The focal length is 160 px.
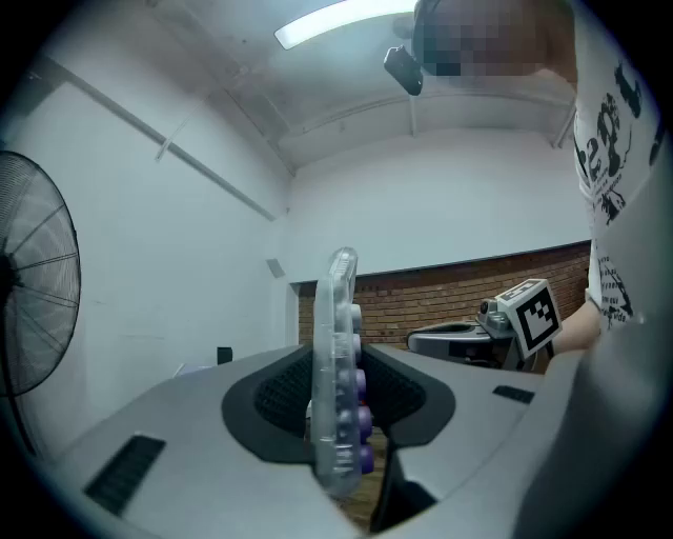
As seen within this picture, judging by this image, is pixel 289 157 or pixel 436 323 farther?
pixel 289 157

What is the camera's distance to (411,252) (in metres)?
1.44

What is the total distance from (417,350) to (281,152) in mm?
2729

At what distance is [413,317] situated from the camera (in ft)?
4.65

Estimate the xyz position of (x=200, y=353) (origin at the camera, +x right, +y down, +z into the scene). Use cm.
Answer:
(-103.2, 63.8, 89.1)

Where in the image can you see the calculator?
(340, 368)

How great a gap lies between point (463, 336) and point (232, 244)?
66.05 inches

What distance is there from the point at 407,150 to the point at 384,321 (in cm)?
216.3

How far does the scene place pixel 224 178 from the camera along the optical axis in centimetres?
120.1

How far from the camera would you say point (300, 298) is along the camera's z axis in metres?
1.92

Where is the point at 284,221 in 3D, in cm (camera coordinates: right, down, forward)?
(-66.9, -59.5, 190.8)

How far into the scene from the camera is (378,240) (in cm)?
157.6

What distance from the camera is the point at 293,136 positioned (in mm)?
1809

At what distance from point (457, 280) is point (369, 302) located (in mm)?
919

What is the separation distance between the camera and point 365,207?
1.71m

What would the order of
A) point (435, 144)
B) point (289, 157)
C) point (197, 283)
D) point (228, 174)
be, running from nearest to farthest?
point (197, 283)
point (228, 174)
point (435, 144)
point (289, 157)

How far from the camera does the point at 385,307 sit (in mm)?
1539

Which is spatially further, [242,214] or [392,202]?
[392,202]
